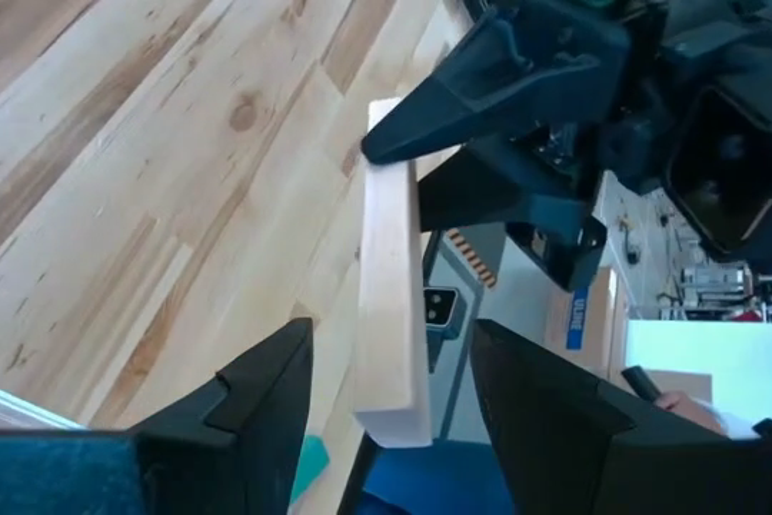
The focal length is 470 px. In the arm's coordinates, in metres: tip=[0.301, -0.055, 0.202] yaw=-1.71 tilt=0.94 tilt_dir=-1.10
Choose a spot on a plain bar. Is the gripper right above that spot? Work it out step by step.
Plain bar: at (385, 292)
Where the gripper would land: (387, 342)
Offset right in the image ≈ 0.008 m
Offset up in the image ≈ 0.013 m
Image right, in the arm's axes = (cos(yaw), sin(yaw)) = (cos(-1.71), sin(-1.71)) = (-0.139, -0.990)
Image up, in the arm's axes = (-sin(yaw), cos(yaw)) = (0.990, -0.139)
Move = offset right × image right + offset up × image up = 0.008 × (-0.139, -0.990) + 0.013 × (0.990, -0.139) = (0.012, -0.010) m
Goal = tip + move = (0.301, -0.055) + (0.012, -0.010) = (0.313, -0.065) m
Distance to move = √(0.012² + (-0.010)²) = 0.016 m
Lined up (within 0.02 m)? 0.016 < 0.02, so yes
